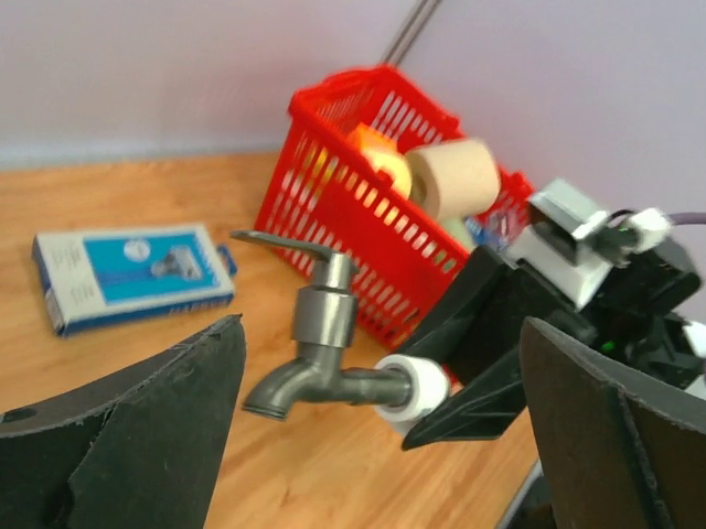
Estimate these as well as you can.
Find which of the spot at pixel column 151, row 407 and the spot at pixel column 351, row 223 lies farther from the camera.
The spot at pixel column 351, row 223
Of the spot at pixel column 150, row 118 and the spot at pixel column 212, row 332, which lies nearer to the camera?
The spot at pixel column 212, row 332
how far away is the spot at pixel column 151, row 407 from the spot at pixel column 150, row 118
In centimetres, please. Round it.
About 71 cm
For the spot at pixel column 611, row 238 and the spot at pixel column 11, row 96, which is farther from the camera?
The spot at pixel column 11, row 96
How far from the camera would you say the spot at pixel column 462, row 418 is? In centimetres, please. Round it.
About 28 cm
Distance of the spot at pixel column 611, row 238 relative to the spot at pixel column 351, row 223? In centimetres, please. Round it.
About 40 cm
